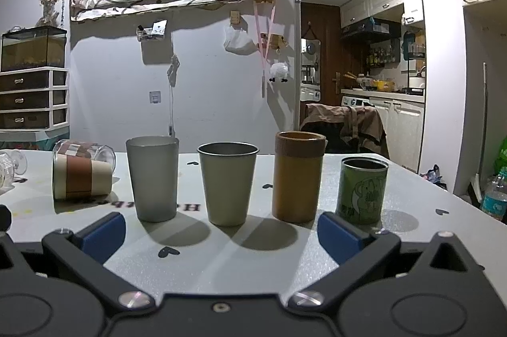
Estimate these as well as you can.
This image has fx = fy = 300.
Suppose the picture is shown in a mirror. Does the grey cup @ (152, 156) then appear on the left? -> No.
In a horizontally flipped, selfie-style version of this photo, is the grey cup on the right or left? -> Right.
